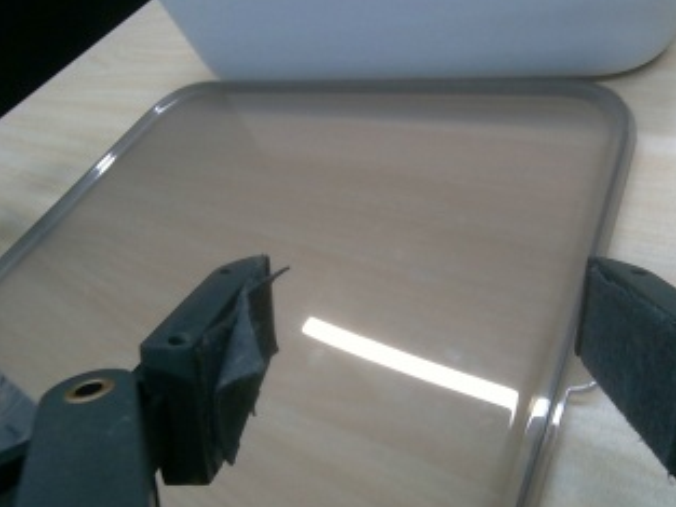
(1) What's the z-distance of point 7,285 from the camera? In inches, please.
Solution: 11.3 inches
(2) Tell me the distance from the viewpoint to point 262,288. In inches, please.
Solution: 3.5 inches
(3) Compute the depth of point 193,169 in camera coordinates. In inches, please.
Solution: 11.4 inches
(4) depth check: point 670,234 beyond point 59,208?
Solution: No
(5) Tell me if point 340,341 is beyond 3.3 inches from the camera.
Solution: Yes
(6) How far is point 7,285 from point 59,208? In inches, please.
Solution: 2.3 inches
(7) distance camera point 560,206
In inches, please.
Solution: 6.9 inches
